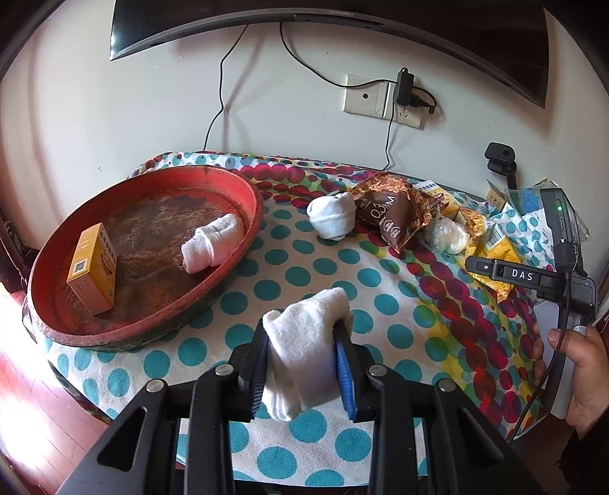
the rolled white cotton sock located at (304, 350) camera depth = 10 cm
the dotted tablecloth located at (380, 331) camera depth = 18 cm
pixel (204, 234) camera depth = 20 cm
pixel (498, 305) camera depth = 20 cm
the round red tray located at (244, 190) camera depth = 29 cm
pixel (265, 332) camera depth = 10 cm
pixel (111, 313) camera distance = 16 cm
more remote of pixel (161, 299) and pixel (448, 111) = pixel (448, 111)
